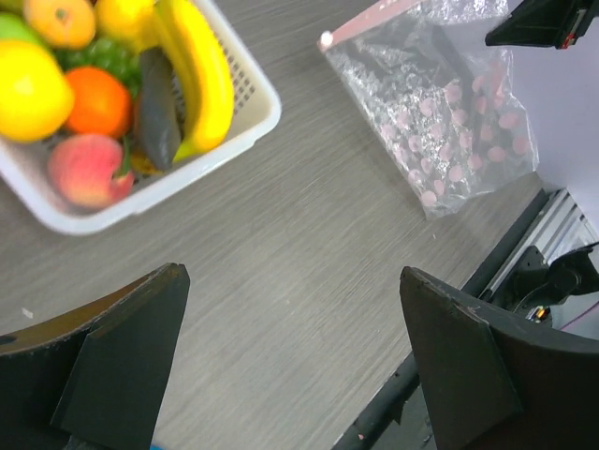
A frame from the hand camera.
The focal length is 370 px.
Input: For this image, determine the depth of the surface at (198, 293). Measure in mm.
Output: 429 mm
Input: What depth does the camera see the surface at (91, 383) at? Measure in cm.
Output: 7.9 cm
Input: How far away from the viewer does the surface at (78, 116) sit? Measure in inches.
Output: 14.0 in
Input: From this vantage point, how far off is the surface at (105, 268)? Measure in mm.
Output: 394 mm
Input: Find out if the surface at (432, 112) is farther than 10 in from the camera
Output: Yes
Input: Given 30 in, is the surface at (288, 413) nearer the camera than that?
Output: Yes
